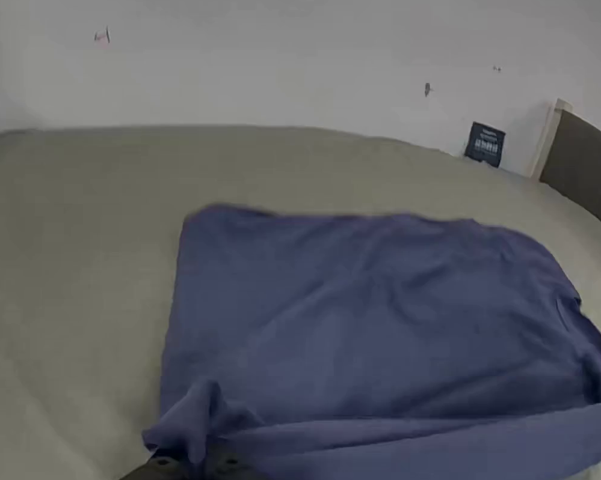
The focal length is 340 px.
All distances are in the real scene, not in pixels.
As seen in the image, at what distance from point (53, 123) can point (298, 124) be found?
0.76 meters

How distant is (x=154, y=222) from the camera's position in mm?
429

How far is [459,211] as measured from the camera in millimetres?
671

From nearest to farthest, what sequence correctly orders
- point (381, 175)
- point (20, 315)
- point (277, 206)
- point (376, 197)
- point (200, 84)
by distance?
1. point (20, 315)
2. point (277, 206)
3. point (376, 197)
4. point (381, 175)
5. point (200, 84)

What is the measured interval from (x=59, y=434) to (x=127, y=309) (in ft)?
0.46

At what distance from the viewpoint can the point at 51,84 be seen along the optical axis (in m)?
0.77

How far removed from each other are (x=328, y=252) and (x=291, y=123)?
722 millimetres

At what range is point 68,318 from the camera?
26.7cm

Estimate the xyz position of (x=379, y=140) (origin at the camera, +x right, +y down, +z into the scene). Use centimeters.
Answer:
(24.8, -30.3, 102.2)

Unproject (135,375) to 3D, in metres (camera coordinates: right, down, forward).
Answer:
(-0.131, 0.110, 0.239)

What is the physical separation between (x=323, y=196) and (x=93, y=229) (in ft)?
1.20

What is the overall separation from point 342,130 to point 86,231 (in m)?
0.86

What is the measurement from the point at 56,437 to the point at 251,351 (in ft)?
0.58

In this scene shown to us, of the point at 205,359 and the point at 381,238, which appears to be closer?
the point at 205,359

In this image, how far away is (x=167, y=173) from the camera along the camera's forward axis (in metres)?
0.57

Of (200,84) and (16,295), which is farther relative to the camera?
(200,84)

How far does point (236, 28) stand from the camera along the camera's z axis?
0.84 metres

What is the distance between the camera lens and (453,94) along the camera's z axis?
3.491ft

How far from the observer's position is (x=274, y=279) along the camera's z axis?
0.35m

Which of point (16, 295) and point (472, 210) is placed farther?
point (472, 210)

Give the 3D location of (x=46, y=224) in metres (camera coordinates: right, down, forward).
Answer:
(-0.350, -0.036, 0.388)

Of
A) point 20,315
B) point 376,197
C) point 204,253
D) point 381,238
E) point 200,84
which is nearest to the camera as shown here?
point 20,315

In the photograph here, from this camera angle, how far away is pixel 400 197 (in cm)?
64.9
